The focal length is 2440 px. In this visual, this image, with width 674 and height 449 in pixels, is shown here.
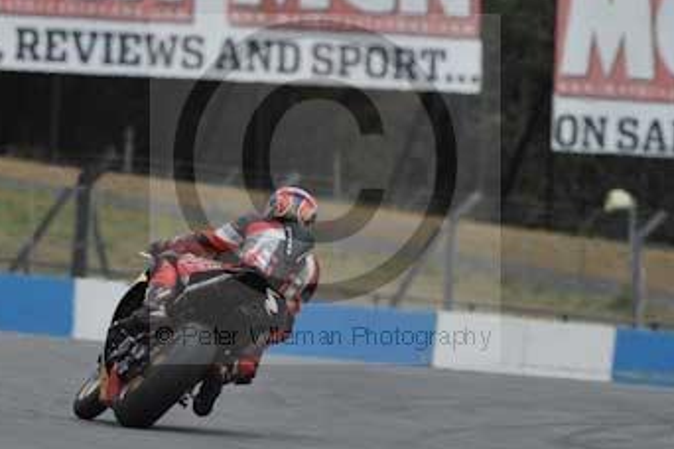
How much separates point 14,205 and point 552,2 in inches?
1095

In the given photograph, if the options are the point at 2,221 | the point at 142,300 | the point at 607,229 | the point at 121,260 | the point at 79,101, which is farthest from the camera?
the point at 79,101

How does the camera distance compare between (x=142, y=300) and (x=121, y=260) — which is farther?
(x=121, y=260)

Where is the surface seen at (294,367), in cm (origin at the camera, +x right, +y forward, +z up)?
(-37, 2149, -126)

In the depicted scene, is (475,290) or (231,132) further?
(231,132)

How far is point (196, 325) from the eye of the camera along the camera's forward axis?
42.2 feet

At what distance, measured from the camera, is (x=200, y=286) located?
12768 millimetres

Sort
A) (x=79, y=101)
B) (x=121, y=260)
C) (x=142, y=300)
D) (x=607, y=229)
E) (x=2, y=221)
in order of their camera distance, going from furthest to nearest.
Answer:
1. (x=79, y=101)
2. (x=607, y=229)
3. (x=121, y=260)
4. (x=2, y=221)
5. (x=142, y=300)

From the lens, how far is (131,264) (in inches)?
1357

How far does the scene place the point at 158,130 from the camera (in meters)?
44.4

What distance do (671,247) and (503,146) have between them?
712 inches

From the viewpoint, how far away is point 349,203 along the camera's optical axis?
37344 mm

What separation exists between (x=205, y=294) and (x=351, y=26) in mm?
21396

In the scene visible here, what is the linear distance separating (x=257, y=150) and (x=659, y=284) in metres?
11.2

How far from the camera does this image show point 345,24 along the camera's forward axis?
111ft

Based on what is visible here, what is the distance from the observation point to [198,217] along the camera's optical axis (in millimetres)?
31431

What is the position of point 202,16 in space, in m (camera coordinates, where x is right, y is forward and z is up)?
(-1.86, 33.70, 2.87)

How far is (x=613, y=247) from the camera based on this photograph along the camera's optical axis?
34715mm

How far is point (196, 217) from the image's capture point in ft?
103

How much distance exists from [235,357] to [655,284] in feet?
75.3

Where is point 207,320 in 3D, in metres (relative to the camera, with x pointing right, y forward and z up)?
(-0.68, 12.87, -0.50)

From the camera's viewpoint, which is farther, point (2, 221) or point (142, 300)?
point (2, 221)

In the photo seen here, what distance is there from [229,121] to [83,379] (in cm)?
2452
